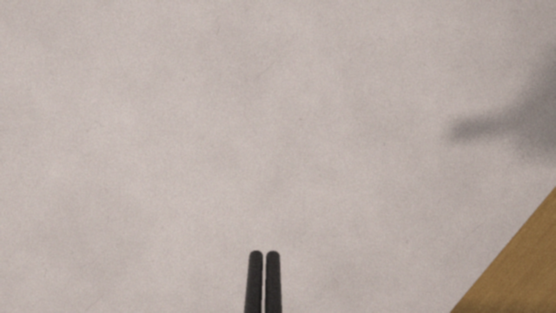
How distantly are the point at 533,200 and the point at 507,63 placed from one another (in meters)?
0.097

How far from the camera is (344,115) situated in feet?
0.870

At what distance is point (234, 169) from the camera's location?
26.3cm

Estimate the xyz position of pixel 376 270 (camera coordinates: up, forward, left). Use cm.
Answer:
(-7.7, 29.1, -6.6)

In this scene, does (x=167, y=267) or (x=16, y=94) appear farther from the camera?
(x=167, y=267)

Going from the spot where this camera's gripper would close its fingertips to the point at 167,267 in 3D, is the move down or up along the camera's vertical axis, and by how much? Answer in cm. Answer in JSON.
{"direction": "down", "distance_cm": 3.2}

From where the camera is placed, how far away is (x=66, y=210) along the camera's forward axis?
0.256 m

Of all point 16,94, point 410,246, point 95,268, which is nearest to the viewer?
point 16,94

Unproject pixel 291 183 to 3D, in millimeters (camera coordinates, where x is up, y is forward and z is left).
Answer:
(-17, 270, -8)

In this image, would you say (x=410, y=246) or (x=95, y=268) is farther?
(x=410, y=246)

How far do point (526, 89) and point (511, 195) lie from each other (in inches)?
2.79

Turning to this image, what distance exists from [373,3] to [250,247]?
16.6 centimetres

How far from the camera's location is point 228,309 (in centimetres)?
28.3

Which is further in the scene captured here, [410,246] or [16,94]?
[410,246]

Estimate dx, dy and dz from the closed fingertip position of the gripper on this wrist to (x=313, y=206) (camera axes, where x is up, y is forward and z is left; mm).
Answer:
(6, 128, -27)

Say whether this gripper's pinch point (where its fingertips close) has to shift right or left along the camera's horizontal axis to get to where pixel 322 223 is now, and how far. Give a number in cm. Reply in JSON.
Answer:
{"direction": "right", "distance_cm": 3.3}

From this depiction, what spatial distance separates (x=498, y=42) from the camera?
0.879 ft

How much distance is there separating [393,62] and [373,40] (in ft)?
0.060

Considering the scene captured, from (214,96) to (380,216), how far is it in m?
0.131

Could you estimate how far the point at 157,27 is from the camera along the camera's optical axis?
0.788ft

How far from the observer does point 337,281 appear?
289mm

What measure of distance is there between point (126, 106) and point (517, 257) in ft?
3.561

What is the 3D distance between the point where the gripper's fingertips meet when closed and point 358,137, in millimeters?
143

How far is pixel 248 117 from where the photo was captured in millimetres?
258

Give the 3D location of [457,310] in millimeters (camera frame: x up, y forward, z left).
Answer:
(-380, 1066, -442)

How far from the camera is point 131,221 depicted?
0.262 m

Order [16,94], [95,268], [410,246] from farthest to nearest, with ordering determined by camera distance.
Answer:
[410,246] > [95,268] > [16,94]
